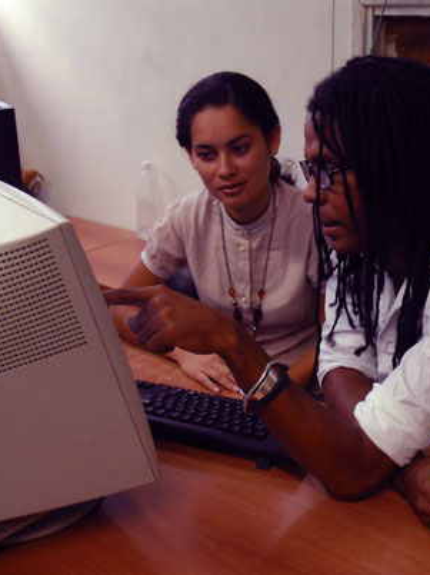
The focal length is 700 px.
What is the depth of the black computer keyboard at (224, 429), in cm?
100.8
